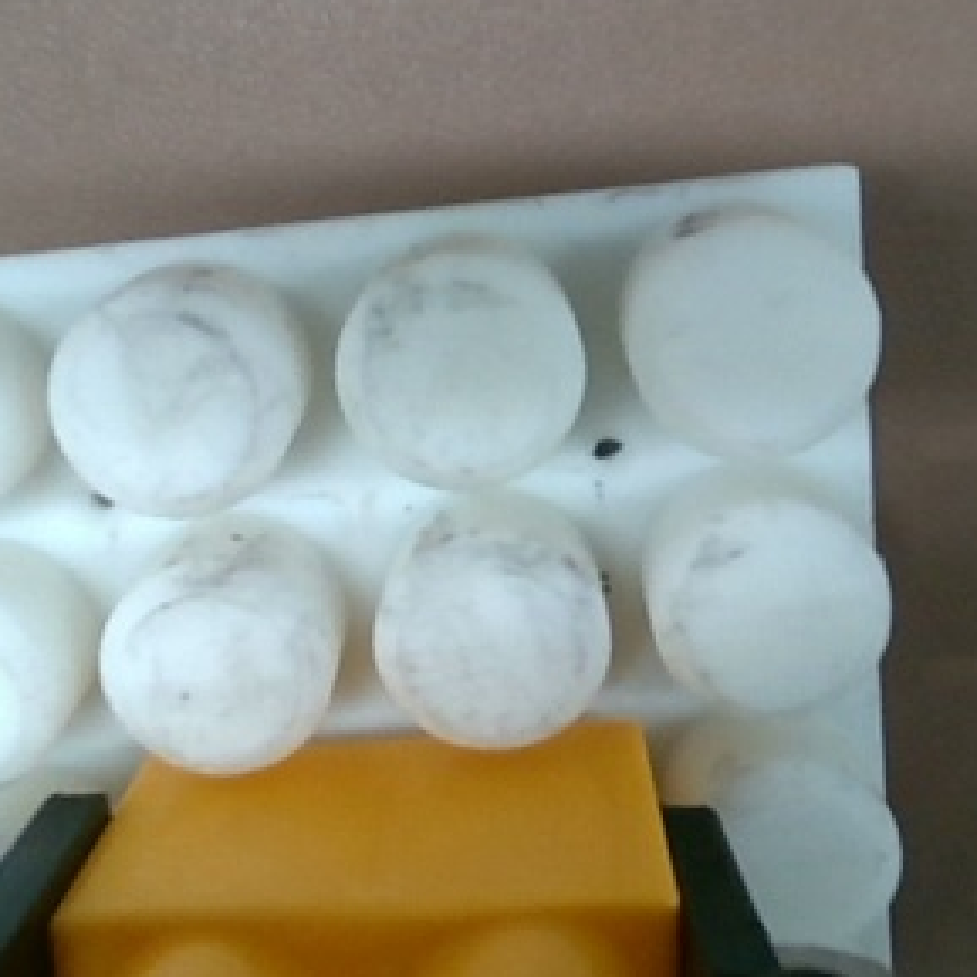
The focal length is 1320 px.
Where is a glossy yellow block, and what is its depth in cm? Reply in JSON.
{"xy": [373, 927], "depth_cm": 11.7}
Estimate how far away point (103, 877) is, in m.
0.13
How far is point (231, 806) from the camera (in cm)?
13.6
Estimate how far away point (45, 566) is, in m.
0.15
